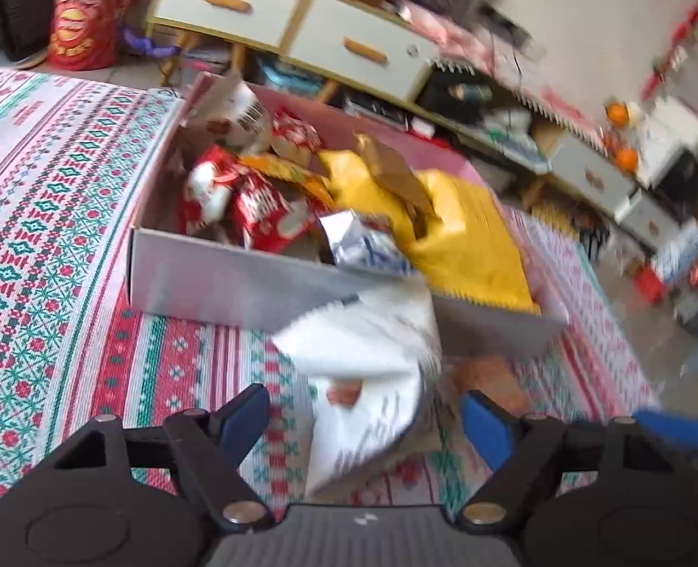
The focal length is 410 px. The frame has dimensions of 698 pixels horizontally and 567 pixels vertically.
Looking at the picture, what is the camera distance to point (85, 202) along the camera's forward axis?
0.640ft

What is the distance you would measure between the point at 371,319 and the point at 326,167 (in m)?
0.163

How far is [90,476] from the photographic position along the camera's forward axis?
0.060 m

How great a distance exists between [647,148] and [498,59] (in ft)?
2.765

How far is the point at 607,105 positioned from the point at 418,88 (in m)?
0.955

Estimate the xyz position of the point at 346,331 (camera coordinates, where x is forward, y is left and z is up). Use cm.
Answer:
(13.7, 0.1, -1.6)

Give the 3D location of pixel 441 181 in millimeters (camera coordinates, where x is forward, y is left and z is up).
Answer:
(237, -55, 62)

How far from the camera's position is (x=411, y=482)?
16.1cm

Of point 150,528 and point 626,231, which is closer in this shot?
point 150,528

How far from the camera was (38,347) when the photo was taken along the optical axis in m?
0.132

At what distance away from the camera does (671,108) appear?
1.215 meters

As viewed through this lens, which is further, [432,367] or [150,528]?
[432,367]

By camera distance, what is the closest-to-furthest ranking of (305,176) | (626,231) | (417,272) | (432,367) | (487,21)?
(432,367)
(417,272)
(305,176)
(487,21)
(626,231)

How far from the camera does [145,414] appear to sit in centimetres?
13.9

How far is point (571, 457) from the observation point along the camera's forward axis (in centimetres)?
8.1

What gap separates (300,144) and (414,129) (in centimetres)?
102.6

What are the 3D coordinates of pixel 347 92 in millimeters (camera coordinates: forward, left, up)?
(1117, 9, 568)

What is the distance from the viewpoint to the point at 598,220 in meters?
1.562

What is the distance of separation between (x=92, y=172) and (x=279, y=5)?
918 mm

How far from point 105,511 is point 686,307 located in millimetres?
2511

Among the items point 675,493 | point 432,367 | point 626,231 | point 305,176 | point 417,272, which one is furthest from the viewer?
point 626,231

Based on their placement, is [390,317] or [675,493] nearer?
[675,493]

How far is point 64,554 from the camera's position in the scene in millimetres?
39
